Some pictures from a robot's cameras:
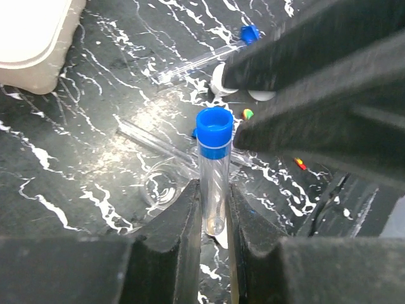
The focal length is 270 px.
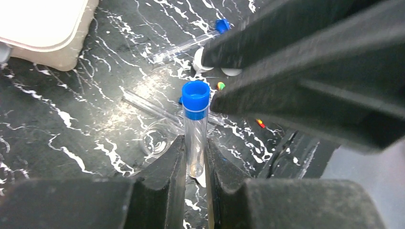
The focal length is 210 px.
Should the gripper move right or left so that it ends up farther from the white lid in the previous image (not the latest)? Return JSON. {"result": "right"}
